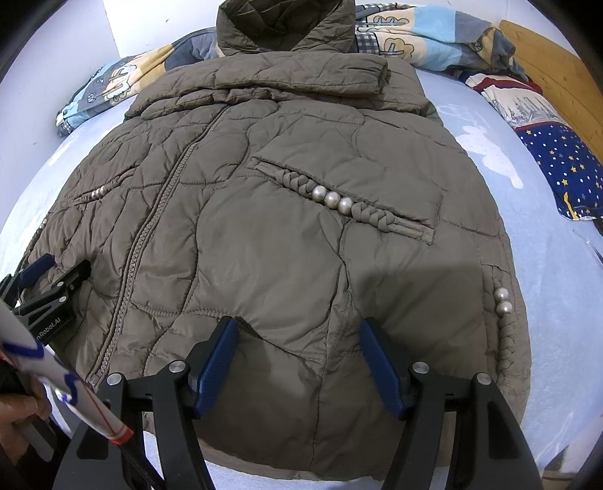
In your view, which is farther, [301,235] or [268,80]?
[268,80]

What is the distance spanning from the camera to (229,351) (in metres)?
0.091

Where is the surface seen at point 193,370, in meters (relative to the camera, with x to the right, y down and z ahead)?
(-0.038, 0.044, 0.067)

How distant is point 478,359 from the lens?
8.2 cm

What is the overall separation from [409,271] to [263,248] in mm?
78

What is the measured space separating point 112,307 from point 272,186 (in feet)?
0.445

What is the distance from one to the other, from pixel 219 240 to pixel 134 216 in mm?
85

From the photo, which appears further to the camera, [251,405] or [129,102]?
[129,102]

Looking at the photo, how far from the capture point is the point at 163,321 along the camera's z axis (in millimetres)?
105

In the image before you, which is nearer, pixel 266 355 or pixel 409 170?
pixel 266 355

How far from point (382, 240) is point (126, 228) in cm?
17.7

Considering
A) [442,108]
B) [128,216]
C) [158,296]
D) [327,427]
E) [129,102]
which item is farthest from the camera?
[129,102]

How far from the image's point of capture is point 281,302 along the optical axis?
0.357 feet

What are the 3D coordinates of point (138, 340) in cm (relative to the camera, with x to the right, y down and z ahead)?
(-9.3, 5.2, 9.9)

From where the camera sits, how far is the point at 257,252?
12.1cm

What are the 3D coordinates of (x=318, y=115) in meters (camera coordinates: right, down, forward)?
(0.016, -0.122, 0.194)

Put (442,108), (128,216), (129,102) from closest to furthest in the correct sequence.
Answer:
(128,216)
(442,108)
(129,102)

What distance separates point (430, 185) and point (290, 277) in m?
0.117

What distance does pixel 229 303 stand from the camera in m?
0.109

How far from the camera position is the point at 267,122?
0.625 ft

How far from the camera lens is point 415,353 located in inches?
3.64

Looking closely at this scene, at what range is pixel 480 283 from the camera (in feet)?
0.339

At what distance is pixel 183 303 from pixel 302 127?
0.164 m
